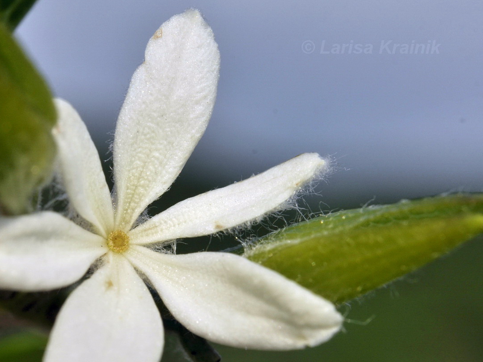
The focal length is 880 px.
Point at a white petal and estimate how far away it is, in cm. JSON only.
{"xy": [164, 113], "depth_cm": 8.3}
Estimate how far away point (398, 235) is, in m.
0.07
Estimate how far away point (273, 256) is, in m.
0.08
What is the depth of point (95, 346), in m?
0.07
